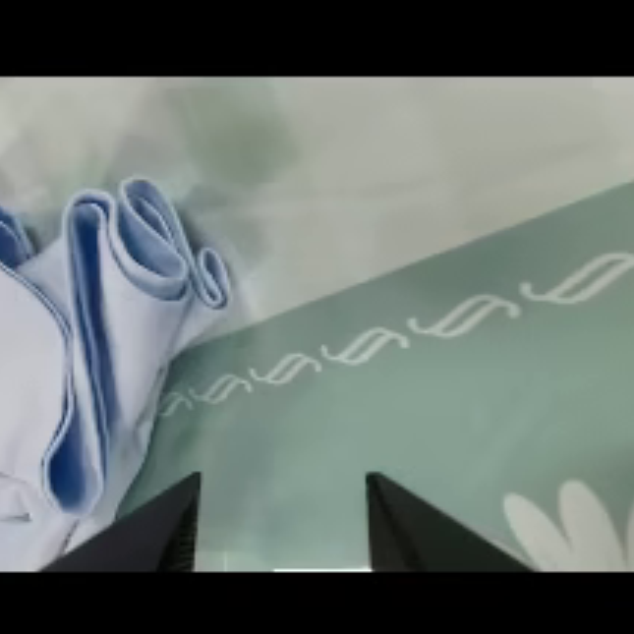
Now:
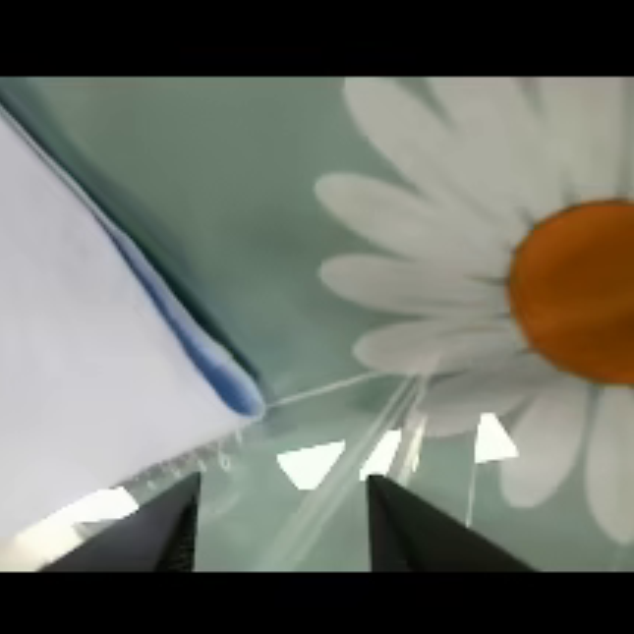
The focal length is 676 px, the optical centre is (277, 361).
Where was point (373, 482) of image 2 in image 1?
on the gripper
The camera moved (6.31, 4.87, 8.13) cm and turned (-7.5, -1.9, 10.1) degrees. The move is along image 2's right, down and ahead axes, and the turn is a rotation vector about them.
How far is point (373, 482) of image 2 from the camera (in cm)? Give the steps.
In image 1: it moves with the camera, so can't triangulate
Depth ≈ 18.9 cm
